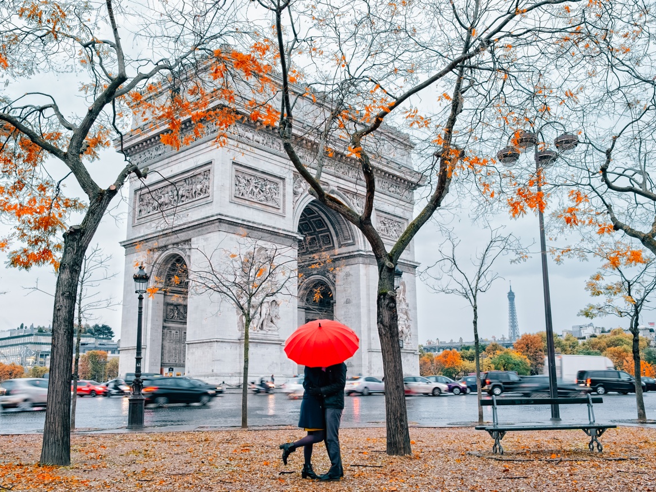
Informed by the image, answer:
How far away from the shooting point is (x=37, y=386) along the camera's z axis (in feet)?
84.7

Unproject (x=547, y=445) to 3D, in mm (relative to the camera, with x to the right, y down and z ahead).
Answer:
(3641, 3317, 10595)

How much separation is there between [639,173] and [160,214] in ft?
80.2

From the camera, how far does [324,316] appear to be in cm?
4269

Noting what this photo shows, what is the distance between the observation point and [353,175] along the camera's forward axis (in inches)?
1577

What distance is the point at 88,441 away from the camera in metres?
11.7

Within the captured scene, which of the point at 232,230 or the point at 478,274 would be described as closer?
the point at 478,274

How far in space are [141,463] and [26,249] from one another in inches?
210

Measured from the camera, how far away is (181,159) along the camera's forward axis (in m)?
33.4

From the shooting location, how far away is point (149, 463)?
28.2 ft

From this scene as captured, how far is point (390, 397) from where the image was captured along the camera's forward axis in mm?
9306

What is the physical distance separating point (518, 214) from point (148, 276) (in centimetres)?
1088

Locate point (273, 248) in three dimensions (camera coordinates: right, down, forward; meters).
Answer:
(-2.71, 0.14, 31.63)

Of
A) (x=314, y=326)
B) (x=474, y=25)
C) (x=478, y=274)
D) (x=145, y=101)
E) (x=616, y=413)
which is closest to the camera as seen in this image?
(x=314, y=326)

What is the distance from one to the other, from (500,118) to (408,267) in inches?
1255

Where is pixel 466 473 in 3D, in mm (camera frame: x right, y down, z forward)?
(1657, 2731, 7639)

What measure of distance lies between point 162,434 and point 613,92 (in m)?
11.0

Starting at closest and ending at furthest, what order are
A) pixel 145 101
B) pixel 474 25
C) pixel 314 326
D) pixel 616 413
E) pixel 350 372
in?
pixel 314 326 < pixel 474 25 < pixel 145 101 < pixel 616 413 < pixel 350 372

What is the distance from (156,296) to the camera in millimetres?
33505

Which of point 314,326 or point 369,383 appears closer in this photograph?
point 314,326

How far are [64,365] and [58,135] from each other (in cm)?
591

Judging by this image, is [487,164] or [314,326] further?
[487,164]

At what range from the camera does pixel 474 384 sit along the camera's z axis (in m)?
40.7
